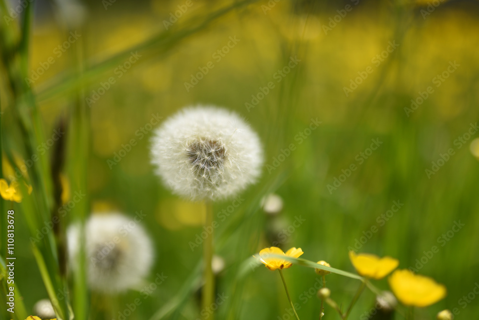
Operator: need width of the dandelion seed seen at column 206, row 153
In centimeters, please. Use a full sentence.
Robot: Measured across, the dandelion seed seen at column 206, row 153 comes to 4.3 centimeters.
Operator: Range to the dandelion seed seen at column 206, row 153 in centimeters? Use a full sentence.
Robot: The camera sees the dandelion seed seen at column 206, row 153 at a depth of 21.1 centimeters.
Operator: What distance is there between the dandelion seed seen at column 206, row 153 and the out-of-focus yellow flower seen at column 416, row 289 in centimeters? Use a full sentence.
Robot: The distance from the dandelion seed seen at column 206, row 153 to the out-of-focus yellow flower seen at column 416, row 289 is 10.5 centimeters.
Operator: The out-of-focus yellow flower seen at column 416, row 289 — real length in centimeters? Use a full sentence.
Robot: The overall length of the out-of-focus yellow flower seen at column 416, row 289 works out to 1.9 centimeters.
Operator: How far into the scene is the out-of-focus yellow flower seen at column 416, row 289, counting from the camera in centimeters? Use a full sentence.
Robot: The distance from the camera to the out-of-focus yellow flower seen at column 416, row 289 comes out to 15.2 centimeters.
